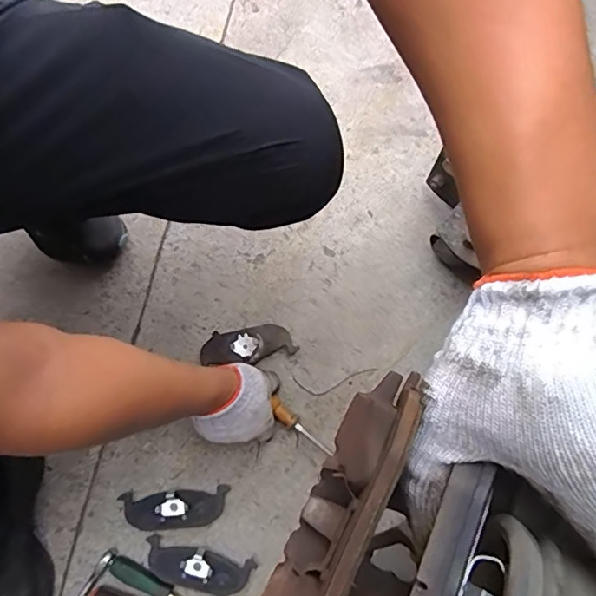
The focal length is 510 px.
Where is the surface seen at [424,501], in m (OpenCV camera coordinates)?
(0.052, 0.084, 0.208)

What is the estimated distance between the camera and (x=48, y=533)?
67.2cm

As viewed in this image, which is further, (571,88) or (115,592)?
(115,592)

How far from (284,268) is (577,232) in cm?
58.0

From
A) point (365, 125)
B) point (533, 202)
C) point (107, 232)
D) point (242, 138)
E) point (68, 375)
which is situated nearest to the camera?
point (533, 202)

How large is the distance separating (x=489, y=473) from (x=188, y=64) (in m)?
0.389

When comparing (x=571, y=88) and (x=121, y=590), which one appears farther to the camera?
(x=121, y=590)

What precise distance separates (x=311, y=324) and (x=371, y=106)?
1.245 feet

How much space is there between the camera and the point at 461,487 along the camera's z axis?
195mm

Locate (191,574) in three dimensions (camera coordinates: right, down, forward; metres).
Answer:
(-0.135, 0.350, 0.641)

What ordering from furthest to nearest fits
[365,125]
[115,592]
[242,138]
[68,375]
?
[365,125]
[115,592]
[242,138]
[68,375]

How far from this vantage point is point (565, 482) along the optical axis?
16.9 centimetres

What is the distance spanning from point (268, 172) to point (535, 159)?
27.7 centimetres

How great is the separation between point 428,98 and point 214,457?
0.583 metres

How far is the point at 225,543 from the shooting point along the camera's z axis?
662 millimetres

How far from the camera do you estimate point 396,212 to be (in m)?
0.785

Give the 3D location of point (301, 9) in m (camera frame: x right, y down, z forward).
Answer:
(0.006, -0.497, 0.874)

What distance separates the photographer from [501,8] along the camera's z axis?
187mm

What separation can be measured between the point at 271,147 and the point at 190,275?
1.209ft

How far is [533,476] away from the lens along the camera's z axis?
0.596 feet

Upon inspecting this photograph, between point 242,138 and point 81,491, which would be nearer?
point 242,138

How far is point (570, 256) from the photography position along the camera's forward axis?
0.631 ft

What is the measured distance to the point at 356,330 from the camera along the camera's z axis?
0.737 m
